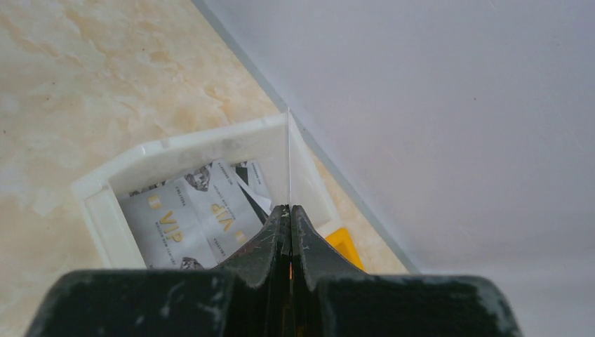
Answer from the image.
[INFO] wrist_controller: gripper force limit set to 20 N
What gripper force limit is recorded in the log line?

The recorded gripper force limit is 20 N.

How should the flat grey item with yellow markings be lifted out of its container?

Grip it gently by one edge

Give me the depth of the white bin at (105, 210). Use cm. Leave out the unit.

20.8

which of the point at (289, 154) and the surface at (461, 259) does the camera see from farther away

surface at (461, 259)

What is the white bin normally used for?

It is normally used for holding and storing items.

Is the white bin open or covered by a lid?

Open, without a lid

